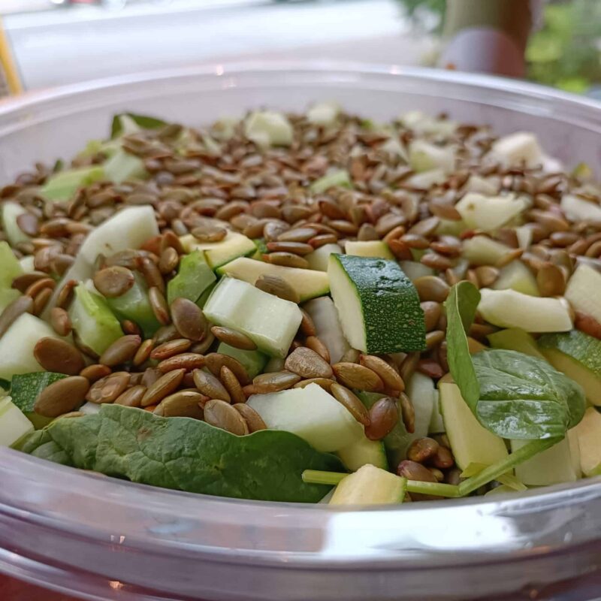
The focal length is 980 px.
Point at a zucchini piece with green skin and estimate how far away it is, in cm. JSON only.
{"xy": [291, 275], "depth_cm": 21.5}
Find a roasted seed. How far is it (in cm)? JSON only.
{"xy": [61, 397], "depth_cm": 19.7}
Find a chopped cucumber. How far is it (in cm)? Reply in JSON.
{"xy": [309, 417], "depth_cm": 18.5}
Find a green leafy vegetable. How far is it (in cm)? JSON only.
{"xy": [185, 454], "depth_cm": 17.7}
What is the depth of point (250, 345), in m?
0.199
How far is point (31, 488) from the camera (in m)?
0.163
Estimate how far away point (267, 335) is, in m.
0.198
